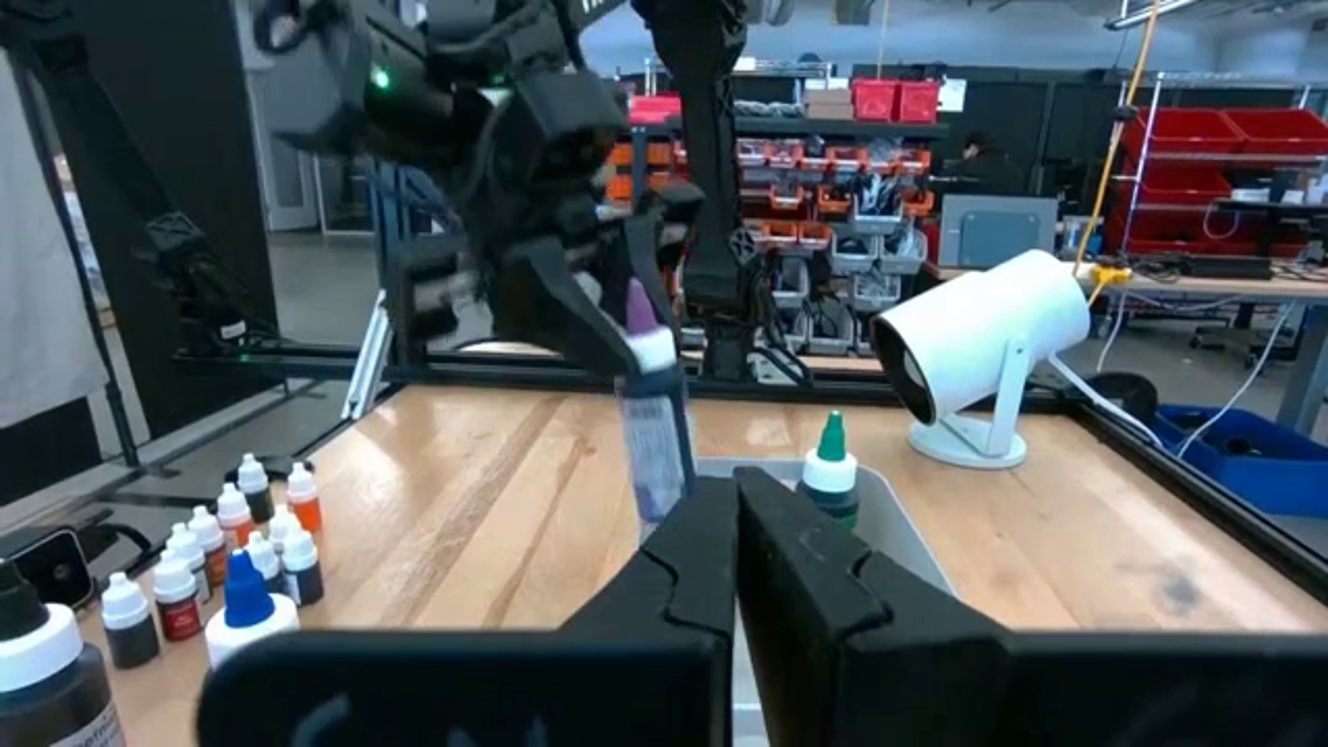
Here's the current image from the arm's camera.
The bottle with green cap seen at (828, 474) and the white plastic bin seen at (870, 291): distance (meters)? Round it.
2.01
